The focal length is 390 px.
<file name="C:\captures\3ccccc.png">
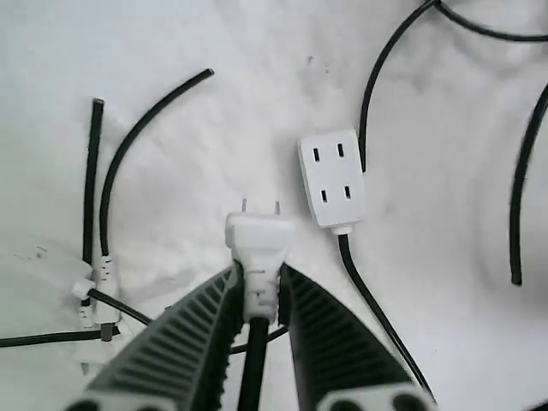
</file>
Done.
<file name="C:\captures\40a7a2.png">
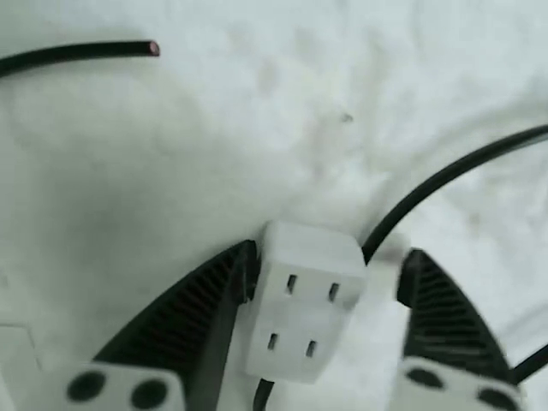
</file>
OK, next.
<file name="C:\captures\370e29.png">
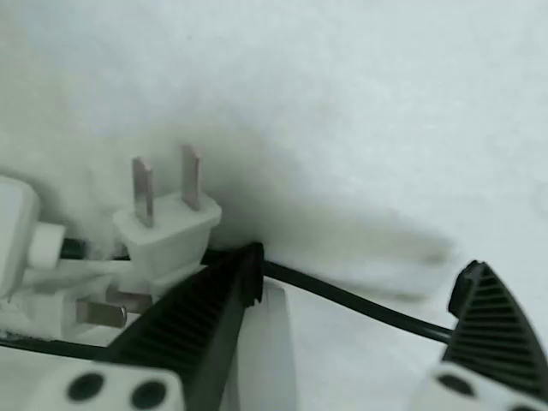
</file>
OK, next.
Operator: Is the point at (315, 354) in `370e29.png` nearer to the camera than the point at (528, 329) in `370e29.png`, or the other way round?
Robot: point at (528, 329) in `370e29.png`
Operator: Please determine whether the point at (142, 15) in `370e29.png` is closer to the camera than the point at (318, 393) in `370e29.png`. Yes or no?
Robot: Yes
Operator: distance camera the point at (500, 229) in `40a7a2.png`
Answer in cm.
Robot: 13.4
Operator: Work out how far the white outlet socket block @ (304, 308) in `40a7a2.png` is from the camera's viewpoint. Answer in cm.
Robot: 12.6
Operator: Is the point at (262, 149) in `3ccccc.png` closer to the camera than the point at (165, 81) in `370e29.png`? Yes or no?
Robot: No
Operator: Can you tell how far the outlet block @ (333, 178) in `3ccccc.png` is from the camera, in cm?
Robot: 21.0
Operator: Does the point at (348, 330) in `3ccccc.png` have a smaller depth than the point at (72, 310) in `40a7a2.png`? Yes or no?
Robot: Yes
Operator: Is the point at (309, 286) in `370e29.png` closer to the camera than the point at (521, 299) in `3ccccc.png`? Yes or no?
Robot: Yes
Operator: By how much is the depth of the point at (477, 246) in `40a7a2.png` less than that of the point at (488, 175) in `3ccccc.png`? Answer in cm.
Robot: 8.3
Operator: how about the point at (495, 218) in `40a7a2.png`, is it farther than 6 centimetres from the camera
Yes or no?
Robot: Yes
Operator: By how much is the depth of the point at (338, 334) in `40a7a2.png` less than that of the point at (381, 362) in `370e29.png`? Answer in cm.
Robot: 4.6
